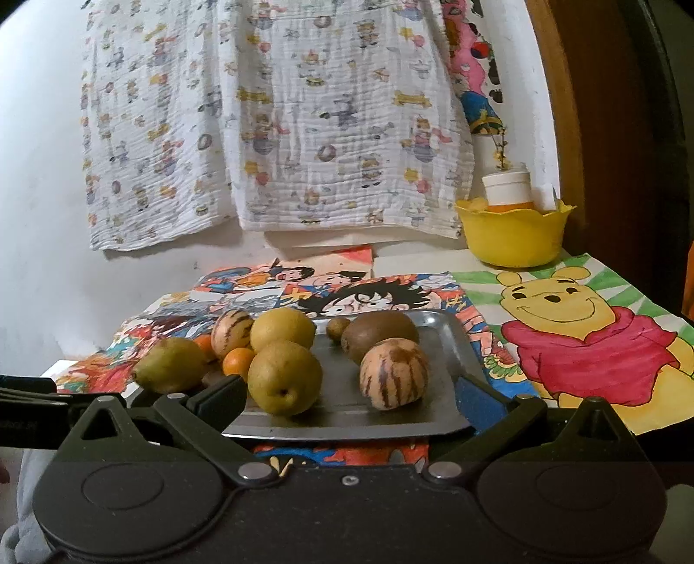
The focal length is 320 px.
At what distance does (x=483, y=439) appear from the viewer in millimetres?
66

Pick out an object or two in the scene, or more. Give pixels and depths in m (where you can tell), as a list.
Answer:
- yellow bowl [513,234]: 0.425 m
- green pear [169,365]: 0.249 m
- metal tray [348,427]: 0.193 m
- brown kiwi [379,332]

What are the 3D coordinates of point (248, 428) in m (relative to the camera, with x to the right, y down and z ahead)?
(-0.069, 0.088, 0.200)

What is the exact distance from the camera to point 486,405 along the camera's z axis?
10.2 centimetres

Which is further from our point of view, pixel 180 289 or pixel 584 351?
pixel 180 289

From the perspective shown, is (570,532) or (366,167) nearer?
(570,532)

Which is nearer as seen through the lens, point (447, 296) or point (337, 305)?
point (447, 296)

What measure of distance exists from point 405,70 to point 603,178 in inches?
16.00

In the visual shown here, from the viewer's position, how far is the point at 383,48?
1.570 feet

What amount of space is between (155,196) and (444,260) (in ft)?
2.175

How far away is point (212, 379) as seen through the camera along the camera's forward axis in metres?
0.291

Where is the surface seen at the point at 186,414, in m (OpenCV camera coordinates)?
(-0.044, 0.031, 0.075)

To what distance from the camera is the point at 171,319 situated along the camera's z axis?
43.5 cm

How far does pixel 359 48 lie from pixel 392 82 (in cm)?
9.9

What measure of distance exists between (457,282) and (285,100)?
46.8 centimetres

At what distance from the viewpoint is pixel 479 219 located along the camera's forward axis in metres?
0.448

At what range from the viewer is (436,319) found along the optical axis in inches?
13.26

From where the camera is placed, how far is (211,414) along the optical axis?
98mm
